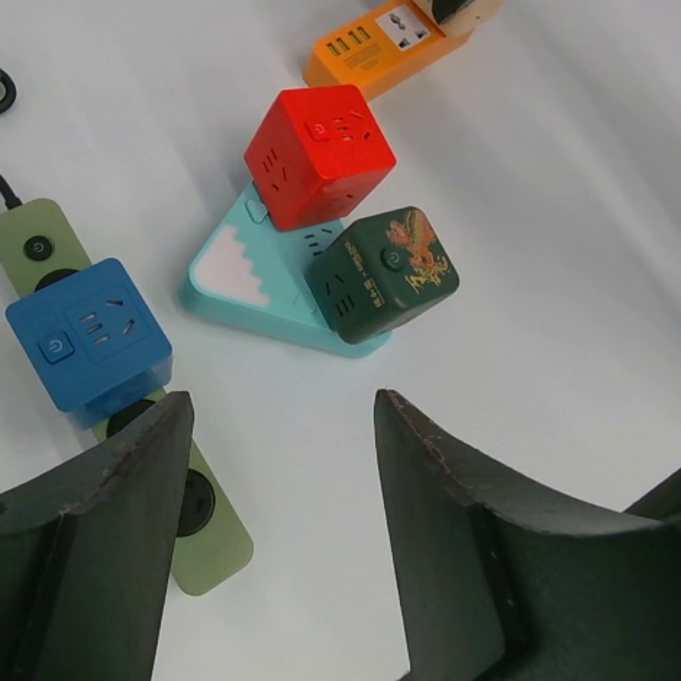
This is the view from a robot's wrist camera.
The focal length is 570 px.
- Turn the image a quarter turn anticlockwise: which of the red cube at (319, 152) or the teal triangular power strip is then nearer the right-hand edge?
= the teal triangular power strip
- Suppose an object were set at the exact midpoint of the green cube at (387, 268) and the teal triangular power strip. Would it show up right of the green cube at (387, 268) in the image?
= no
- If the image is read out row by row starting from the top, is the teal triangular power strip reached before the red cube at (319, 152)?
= no
